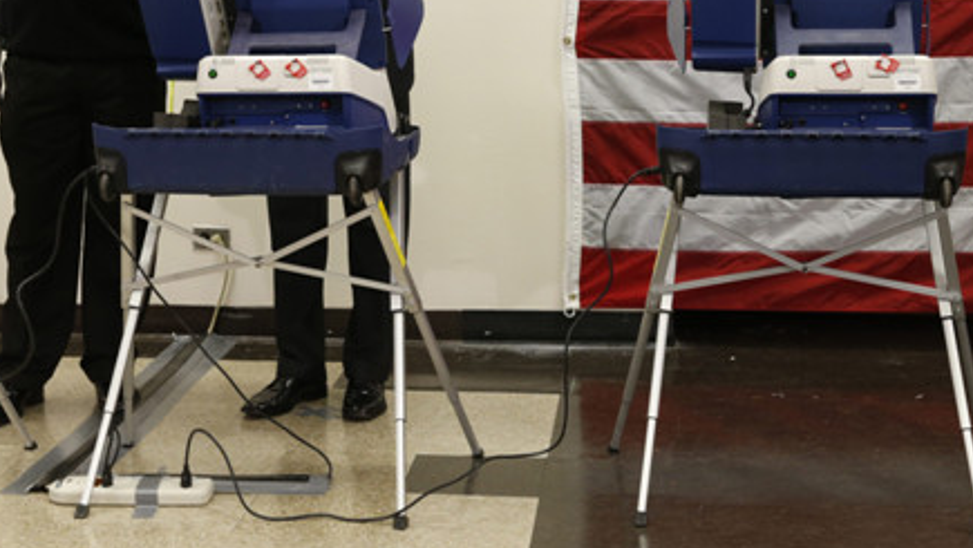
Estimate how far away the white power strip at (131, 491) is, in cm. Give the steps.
Opposite edges: (47, 491), (214, 491)
True size ≈ 34.5 cm
Size in pixels = 214 - 47 = 167 px
Focal length ≈ 1560 px
Distance = focal length * true size / size in pixels = 1560 * 34.5 / 167 = 322.3 cm
